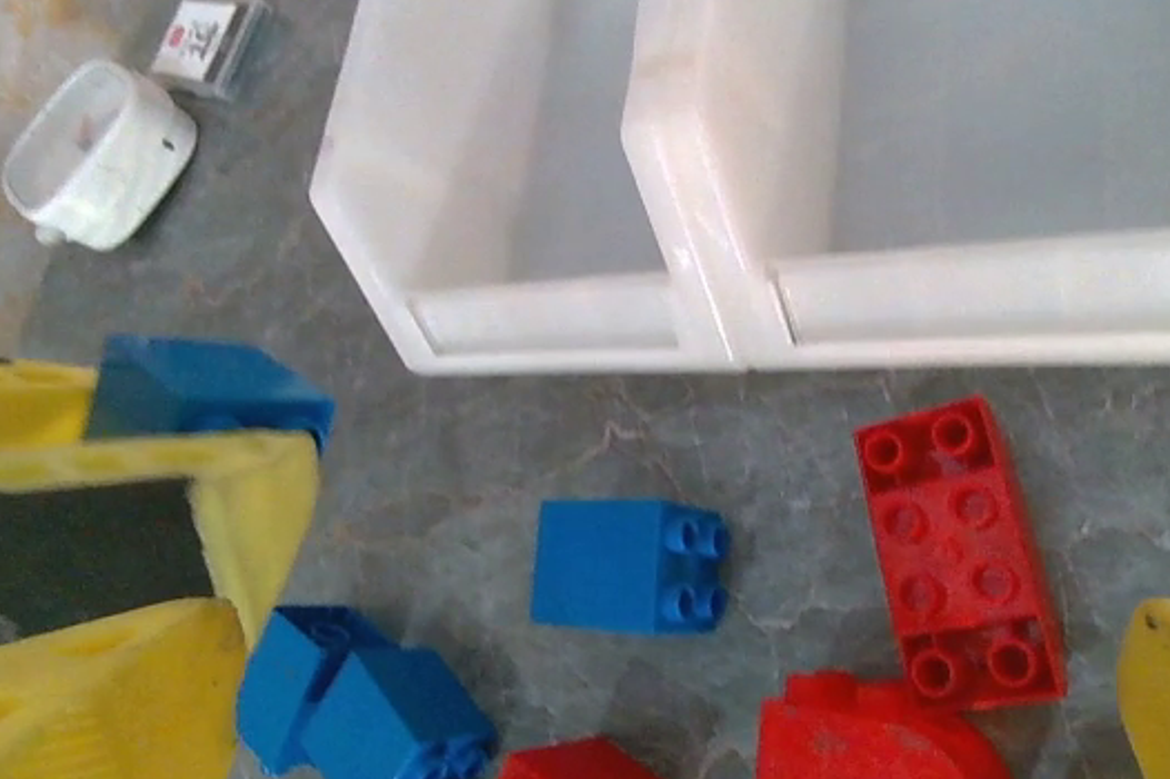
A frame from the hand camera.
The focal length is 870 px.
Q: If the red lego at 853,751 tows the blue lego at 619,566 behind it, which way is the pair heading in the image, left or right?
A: right
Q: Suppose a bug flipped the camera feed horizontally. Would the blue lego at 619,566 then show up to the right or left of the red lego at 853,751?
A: right
